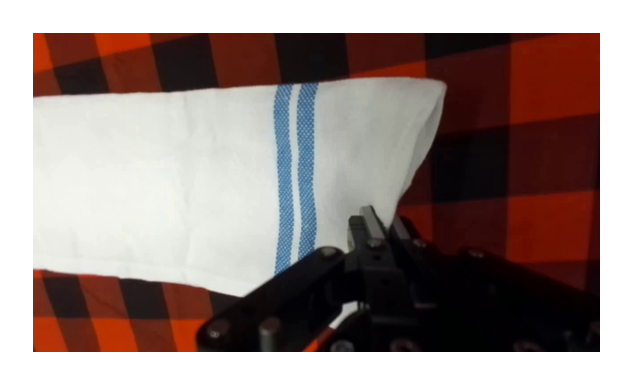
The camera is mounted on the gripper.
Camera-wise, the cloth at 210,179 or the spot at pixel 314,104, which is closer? spot at pixel 314,104
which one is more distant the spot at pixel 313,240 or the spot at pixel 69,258 spot at pixel 69,258
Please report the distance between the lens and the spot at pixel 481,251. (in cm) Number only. 12.2
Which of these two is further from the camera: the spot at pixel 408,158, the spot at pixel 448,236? spot at pixel 448,236
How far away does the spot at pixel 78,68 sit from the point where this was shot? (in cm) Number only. 22.2
